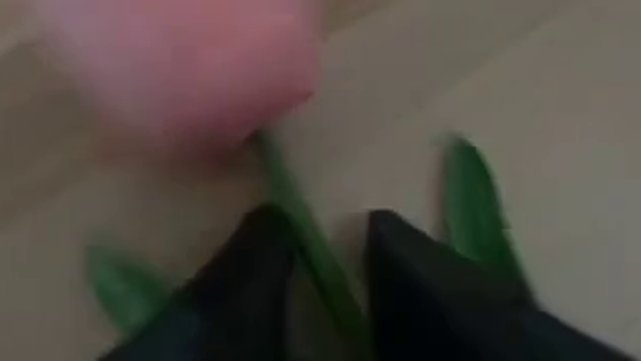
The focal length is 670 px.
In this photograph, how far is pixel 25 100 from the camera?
95 millimetres

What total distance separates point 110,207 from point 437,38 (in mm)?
59

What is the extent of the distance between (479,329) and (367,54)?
0.174ft

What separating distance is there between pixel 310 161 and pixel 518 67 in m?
0.039

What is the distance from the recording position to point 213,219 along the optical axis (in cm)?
9.7

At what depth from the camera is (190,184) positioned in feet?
0.318

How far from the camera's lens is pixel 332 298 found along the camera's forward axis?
0.097m

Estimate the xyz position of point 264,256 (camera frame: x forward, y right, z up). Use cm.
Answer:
(8.6, -0.7, -1.0)

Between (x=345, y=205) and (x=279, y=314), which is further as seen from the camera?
(x=345, y=205)

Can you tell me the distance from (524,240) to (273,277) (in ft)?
0.150

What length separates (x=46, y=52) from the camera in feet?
0.316

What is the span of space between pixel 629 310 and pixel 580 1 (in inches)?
2.00

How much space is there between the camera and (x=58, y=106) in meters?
0.095

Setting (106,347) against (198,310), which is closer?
(198,310)

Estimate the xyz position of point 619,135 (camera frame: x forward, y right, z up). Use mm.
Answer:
(113, 49, 8)

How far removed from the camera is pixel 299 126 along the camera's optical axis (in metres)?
0.101

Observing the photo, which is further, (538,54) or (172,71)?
(538,54)

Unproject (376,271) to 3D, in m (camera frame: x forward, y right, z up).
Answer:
(0.094, 0.007, -0.012)

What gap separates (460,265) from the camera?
86mm

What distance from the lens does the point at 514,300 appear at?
0.076m
